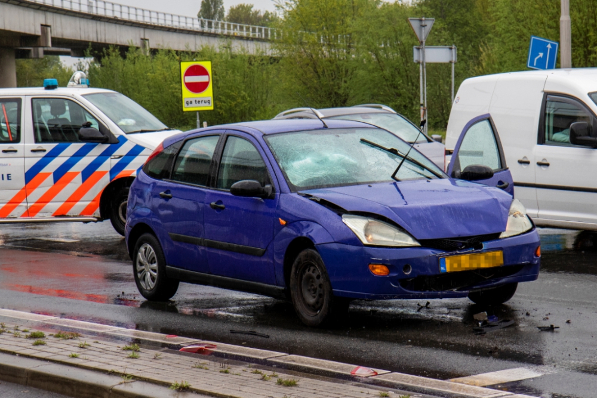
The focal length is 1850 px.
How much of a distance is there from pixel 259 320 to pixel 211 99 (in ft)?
81.6

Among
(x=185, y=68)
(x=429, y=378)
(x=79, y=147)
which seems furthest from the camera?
(x=185, y=68)

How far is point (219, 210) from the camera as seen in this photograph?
15.0 meters

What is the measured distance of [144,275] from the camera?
17.1 m

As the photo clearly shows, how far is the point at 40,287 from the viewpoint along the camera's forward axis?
18969 mm

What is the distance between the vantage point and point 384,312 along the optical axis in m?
14.8

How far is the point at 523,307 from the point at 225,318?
242cm

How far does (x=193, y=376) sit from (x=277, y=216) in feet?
12.3

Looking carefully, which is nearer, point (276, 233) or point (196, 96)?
point (276, 233)

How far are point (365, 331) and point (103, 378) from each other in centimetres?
330

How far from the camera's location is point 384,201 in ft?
43.4

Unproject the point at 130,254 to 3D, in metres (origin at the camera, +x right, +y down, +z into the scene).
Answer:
(-1.61, 0.53, 17.75)

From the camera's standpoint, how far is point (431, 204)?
13.1 metres

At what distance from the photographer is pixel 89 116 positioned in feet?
82.8

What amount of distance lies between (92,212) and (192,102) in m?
14.2

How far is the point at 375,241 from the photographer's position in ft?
41.9

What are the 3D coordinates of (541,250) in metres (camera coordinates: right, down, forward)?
(2.73, 0.58, 20.77)

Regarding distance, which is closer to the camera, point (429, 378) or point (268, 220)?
point (429, 378)

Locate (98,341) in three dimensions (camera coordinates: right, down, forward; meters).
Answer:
(-1.38, 0.98, 12.75)

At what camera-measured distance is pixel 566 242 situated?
21969 millimetres

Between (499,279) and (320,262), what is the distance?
130cm

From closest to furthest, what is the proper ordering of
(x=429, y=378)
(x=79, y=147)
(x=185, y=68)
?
(x=429, y=378), (x=79, y=147), (x=185, y=68)

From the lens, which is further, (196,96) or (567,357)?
(196,96)
